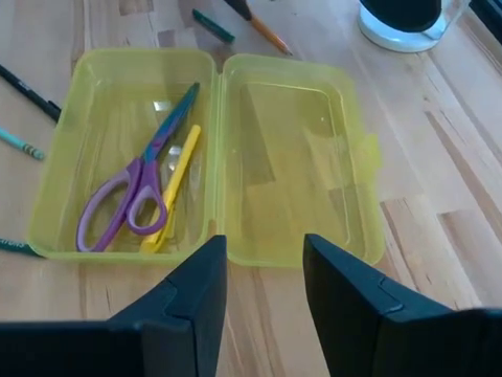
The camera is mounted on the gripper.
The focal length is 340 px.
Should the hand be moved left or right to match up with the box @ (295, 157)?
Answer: It's right for the box @ (295, 157).
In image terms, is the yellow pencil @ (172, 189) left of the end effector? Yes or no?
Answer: yes
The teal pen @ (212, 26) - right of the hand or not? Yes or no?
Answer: no
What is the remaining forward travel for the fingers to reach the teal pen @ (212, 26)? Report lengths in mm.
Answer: 358 millimetres along the approach axis.
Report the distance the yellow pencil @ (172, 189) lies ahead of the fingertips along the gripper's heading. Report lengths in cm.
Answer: I'd say 19.0 centimetres.
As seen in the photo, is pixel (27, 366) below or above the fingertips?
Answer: In the photo, pixel (27, 366) is below the fingertips.
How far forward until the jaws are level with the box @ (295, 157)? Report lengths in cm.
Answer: 22.6 centimetres in the pointing direction.
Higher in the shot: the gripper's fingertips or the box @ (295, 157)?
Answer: In the shot, the box @ (295, 157) appears higher than the gripper's fingertips.
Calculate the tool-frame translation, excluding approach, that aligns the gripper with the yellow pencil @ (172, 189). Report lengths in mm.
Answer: The gripper should go 66 millimetres left and 51 millimetres down.
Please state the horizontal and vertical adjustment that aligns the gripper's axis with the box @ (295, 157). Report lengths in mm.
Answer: The in-plane displacement from the gripper axis to the box @ (295, 157) amounts to 49 millimetres right and 32 millimetres down.
